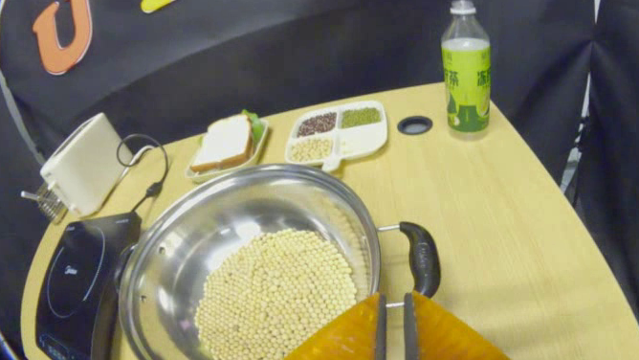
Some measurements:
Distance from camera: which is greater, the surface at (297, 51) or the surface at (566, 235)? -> The farther one is the surface at (297, 51).
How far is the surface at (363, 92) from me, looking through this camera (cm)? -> Around 71.3 cm.
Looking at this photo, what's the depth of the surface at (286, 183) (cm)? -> About 32.3 cm.
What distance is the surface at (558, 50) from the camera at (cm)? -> The depth is 52.0 cm.
